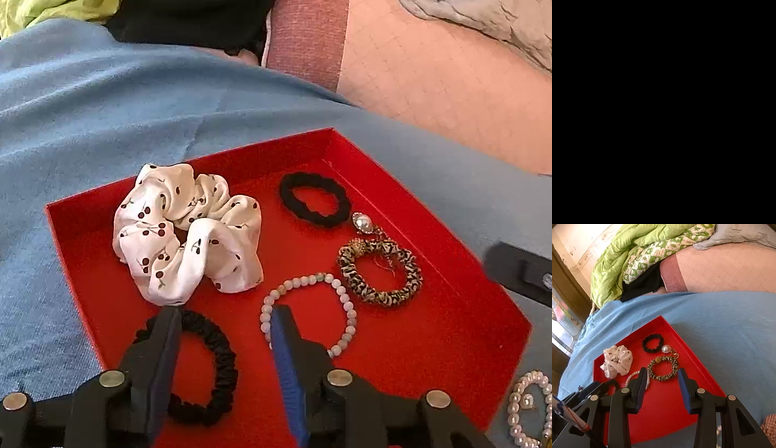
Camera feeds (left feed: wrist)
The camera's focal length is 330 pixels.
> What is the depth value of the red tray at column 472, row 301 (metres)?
0.220
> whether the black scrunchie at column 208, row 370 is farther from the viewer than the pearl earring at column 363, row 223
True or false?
false
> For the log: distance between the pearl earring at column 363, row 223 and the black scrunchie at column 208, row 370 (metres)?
0.155
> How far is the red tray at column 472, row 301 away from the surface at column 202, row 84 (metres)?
0.343
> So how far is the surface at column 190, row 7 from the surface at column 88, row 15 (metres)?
0.149
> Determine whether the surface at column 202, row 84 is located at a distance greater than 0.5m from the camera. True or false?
false
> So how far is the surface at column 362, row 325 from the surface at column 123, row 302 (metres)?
0.140
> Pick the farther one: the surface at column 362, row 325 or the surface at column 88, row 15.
surface at column 88, row 15
